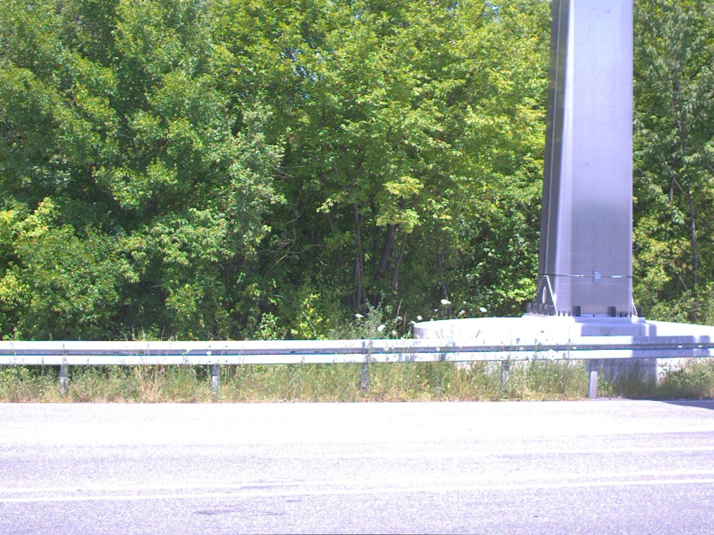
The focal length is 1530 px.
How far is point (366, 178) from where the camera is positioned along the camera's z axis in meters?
23.9

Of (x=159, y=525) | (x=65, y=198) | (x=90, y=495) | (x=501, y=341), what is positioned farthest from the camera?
(x=65, y=198)

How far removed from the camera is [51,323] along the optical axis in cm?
2162

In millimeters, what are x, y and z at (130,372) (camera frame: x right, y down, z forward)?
(-3132, 1452, 21155)

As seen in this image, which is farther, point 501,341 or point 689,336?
point 689,336

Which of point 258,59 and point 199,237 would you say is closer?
point 199,237

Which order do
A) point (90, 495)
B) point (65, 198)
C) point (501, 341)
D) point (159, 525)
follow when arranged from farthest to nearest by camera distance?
point (65, 198), point (501, 341), point (90, 495), point (159, 525)

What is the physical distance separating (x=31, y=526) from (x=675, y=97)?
23.5 metres

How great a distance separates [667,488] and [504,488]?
1.24 metres

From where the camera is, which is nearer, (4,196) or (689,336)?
(4,196)

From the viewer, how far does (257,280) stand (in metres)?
23.8

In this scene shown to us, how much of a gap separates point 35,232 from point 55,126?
1.63m

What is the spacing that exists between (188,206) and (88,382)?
4.71 metres

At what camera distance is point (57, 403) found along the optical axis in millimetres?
19196

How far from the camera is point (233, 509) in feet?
31.9

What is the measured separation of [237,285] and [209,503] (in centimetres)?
1396

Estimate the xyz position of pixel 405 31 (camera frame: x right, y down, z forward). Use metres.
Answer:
(0.78, -3.77, 24.62)

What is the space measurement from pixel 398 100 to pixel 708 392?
619 cm

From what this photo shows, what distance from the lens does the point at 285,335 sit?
23.8 m

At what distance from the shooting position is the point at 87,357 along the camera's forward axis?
20.0m

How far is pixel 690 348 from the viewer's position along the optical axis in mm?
21687

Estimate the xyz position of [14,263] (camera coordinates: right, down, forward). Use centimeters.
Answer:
(-514, -6, 2294)

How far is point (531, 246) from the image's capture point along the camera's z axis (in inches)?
1168
